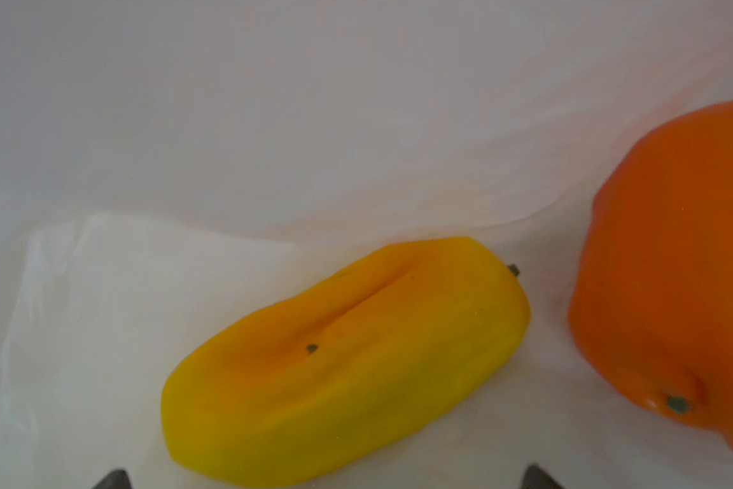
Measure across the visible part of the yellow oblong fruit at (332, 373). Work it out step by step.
Physical size ≈ 12.1 cm
Edges: (171, 455), (516, 281)
Size in the image = √((516 − 171)² + (455 − 281)²) = 386 px
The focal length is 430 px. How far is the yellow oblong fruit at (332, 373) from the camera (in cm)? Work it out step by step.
Depth = focal length × physical size / size in the image = 430 × 12.1 / 386 = 13.5 cm
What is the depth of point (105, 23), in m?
0.327
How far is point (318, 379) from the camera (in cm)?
13.1
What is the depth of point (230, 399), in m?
0.135
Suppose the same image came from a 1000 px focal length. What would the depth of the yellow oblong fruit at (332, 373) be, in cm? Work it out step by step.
Depth = focal length × physical size / size in the image = 1000 × 12.1 / 386 = 31.3 cm
